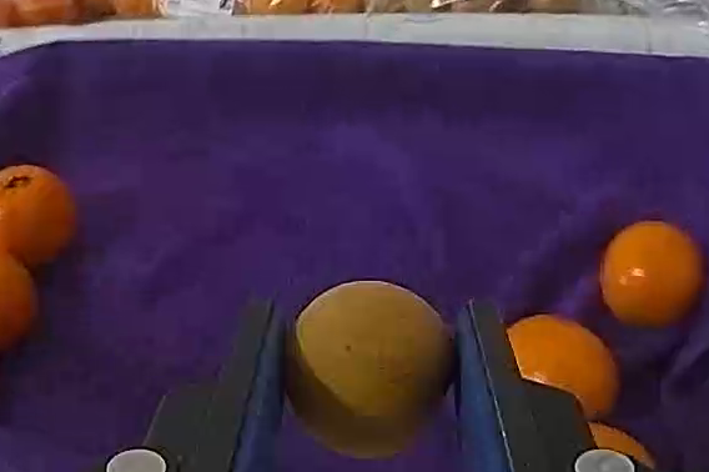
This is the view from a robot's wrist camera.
**Relative to the yellow-green fruit at column 371, row 350, is the small orange at column 655, row 271 on the left or the right in the image?**
right

**Is the yellow-green fruit at column 371, row 350 thinner than 12mm across?**
no

**To get the small orange at column 655, row 271 over to the yellow-green fruit at column 371, row 350, would it have to move closer to the camera or farther from the camera?**
closer

